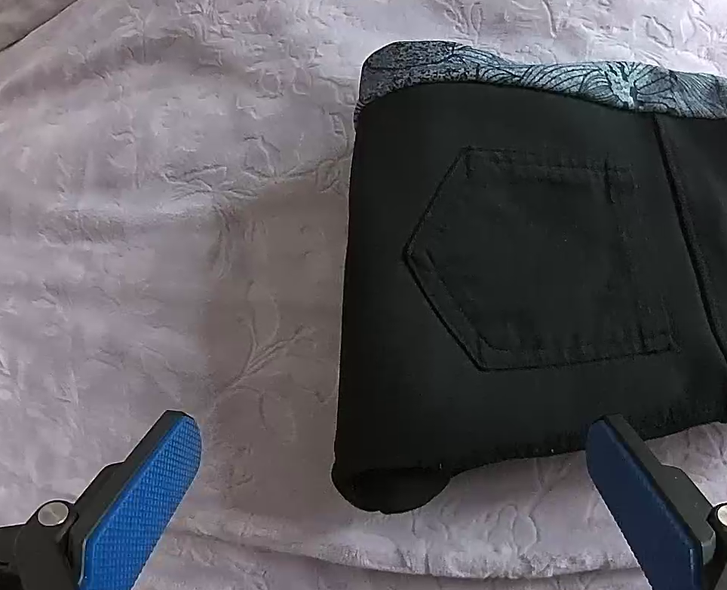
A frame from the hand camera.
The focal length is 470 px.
What's the z-distance of the pants at <583, 257> from the camera (mm)? Answer in JSON.
=> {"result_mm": 194}
Is the camera closer to the spot at pixel <35, 379> than to the spot at pixel <49, 9>? Answer in JSON.
=> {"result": true}
How far is the spot at pixel <572, 162> from me, looking through this camera (mm)? Answer in JSON.
=> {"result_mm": 203}
Tell me how far into the scene the bed at <161, 188> sits, measured from the camera. I need it in mm. Answer in JSON.
=> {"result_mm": 305}
